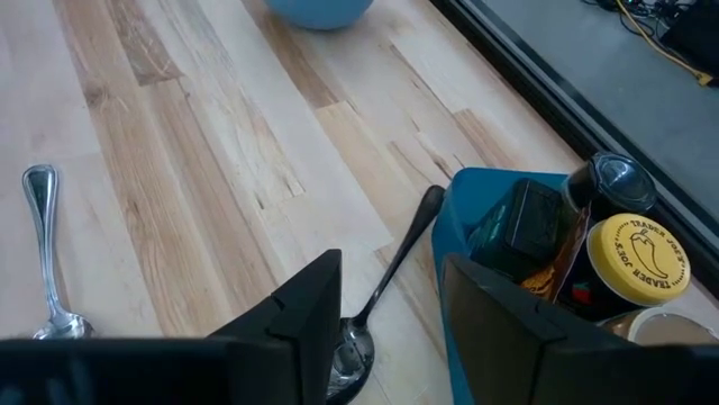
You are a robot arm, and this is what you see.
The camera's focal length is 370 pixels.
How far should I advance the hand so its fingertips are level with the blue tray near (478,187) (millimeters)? ~159 mm.
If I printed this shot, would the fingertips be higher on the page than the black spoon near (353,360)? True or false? True.
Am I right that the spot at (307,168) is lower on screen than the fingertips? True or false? False.
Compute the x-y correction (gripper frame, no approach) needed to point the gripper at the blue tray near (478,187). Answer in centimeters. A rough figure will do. Right: 8 cm, down: 3 cm.
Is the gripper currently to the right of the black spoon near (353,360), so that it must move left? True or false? True.
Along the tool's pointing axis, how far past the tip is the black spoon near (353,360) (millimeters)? ~82 mm.
